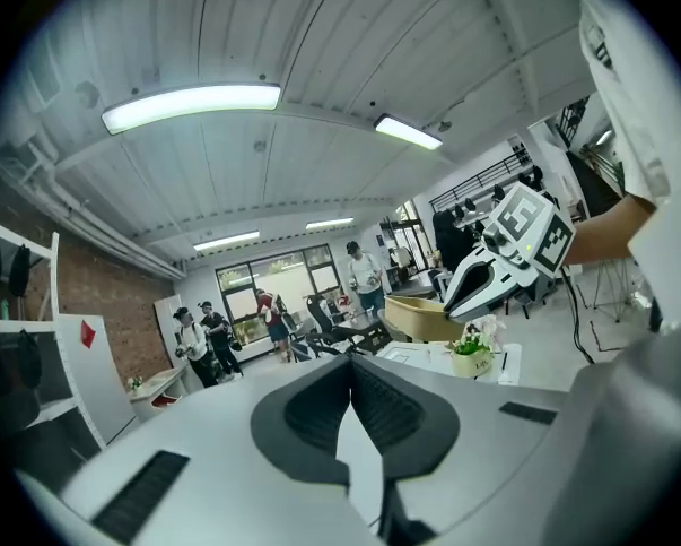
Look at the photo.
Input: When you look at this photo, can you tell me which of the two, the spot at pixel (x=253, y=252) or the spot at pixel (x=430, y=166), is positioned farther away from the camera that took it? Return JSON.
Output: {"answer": "spot at pixel (x=253, y=252)"}
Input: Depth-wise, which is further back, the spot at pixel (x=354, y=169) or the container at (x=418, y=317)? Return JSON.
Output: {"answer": "spot at pixel (x=354, y=169)"}
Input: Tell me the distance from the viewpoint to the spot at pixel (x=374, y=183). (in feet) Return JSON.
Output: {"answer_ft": 10.6}
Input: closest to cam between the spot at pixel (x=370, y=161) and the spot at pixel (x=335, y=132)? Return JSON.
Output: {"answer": "spot at pixel (x=335, y=132)"}
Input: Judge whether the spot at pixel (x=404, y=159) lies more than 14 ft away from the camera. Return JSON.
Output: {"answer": false}
